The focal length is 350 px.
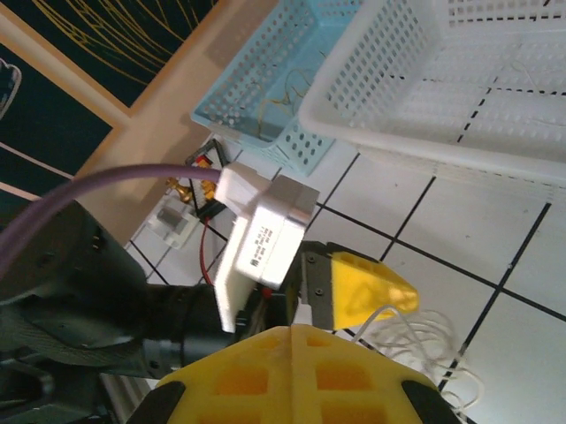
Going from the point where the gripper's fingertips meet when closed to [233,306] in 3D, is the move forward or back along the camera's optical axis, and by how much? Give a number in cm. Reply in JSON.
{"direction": "forward", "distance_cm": 8.1}

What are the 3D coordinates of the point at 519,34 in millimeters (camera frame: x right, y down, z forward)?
(259, -199, 378)

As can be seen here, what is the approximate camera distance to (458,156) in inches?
9.37

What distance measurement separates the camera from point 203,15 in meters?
0.624

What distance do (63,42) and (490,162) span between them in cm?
58.4

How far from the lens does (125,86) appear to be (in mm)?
584

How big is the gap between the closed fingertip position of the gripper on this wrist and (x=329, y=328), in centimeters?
16.5

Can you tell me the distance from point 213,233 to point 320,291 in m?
0.286

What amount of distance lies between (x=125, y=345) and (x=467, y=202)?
306 mm

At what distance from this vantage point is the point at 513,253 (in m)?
0.288

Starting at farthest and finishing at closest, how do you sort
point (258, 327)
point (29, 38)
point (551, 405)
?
1. point (29, 38)
2. point (551, 405)
3. point (258, 327)

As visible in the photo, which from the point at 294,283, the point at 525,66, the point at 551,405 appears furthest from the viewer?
the point at 525,66

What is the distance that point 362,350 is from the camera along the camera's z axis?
0.074 m

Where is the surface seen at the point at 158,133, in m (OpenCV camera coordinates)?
(-0.231, -0.152, 0.647)

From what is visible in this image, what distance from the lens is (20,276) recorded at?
0.140m

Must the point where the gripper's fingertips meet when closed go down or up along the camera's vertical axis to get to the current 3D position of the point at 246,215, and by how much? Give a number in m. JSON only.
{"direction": "up", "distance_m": 0.035}

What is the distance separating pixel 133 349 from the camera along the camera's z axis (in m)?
0.187

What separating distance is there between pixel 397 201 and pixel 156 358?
0.904ft

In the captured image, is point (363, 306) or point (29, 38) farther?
point (29, 38)

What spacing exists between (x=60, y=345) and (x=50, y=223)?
56 mm

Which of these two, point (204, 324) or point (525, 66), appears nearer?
point (204, 324)

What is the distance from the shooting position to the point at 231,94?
1.803 ft

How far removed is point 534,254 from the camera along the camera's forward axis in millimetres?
279

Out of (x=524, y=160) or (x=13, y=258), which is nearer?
(x=13, y=258)

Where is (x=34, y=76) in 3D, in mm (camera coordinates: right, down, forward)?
(-362, -203, 503)

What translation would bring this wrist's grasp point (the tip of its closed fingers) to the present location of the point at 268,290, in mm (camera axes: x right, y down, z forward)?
(-10, 7, 102)

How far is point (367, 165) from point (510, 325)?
218mm
